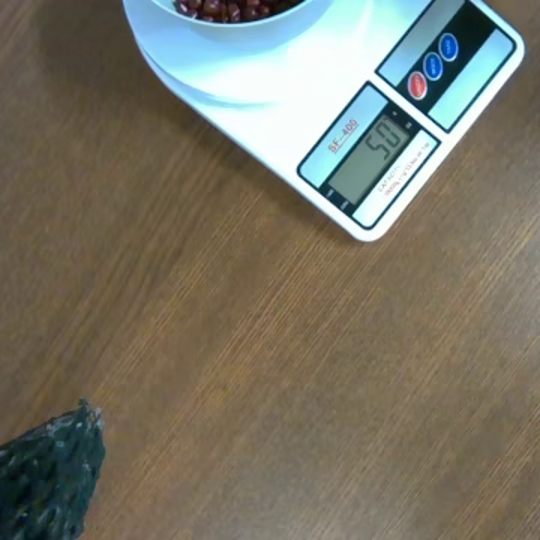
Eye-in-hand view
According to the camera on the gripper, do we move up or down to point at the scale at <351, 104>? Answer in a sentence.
For pointing at the scale at <351, 104>, the required shift in the wrist image is up.
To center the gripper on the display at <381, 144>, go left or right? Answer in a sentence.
For alignment with the display at <381, 144>, the direction of travel is right.
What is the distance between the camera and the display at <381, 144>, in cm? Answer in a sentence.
The distance between the lens and the display at <381, 144> is 28.1 cm.
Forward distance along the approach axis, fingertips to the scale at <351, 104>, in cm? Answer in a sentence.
For the fingertips to be even with the scale at <351, 104>, the arm must advance 22.2 cm.
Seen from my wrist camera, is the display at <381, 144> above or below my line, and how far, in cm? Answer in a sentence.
Looking through the wrist camera, the vertical separation between the gripper's forward line and the display at <381, 144> is 1.4 cm up.
